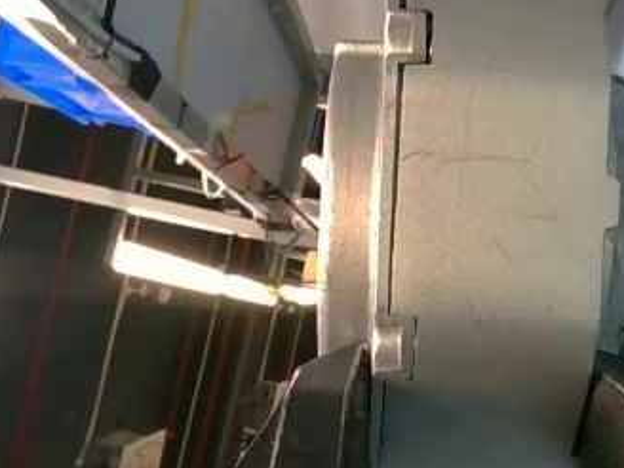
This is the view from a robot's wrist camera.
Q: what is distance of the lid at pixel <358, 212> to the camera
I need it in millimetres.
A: 97 mm.
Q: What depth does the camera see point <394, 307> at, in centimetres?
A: 8.6 cm.
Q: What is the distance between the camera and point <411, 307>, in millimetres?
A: 86 mm.
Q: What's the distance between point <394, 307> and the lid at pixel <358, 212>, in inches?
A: 0.6 in.
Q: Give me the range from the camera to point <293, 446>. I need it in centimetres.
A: 7.2 cm.
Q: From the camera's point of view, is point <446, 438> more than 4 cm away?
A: Yes.
